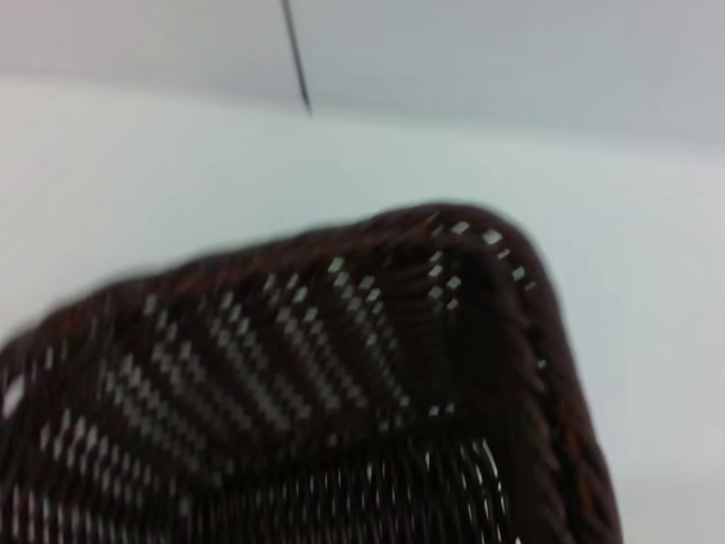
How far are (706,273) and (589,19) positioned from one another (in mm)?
135

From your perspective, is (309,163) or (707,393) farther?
(309,163)

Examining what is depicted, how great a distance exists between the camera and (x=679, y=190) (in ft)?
1.316

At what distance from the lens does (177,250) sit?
402 mm

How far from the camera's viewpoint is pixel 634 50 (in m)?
0.383

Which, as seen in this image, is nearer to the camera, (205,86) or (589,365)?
(589,365)

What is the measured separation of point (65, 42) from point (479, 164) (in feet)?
0.849

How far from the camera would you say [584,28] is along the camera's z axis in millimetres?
381

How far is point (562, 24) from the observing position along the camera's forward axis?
1.256ft

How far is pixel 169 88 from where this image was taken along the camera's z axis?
47.5 cm

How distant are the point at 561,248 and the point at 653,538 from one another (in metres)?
0.144

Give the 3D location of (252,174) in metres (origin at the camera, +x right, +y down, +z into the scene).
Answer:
(-0.060, -0.054, 0.430)

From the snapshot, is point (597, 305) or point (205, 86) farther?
point (205, 86)

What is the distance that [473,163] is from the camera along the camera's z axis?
424mm

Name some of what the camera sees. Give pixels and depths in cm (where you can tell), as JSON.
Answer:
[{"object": "basket", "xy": [355, 402]}, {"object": "white table", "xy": [124, 183], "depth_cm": 43.3}]

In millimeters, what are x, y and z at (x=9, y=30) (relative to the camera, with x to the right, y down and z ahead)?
(-212, -146, 478)

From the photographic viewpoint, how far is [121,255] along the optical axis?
0.402 metres

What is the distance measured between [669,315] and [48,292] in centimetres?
29.9
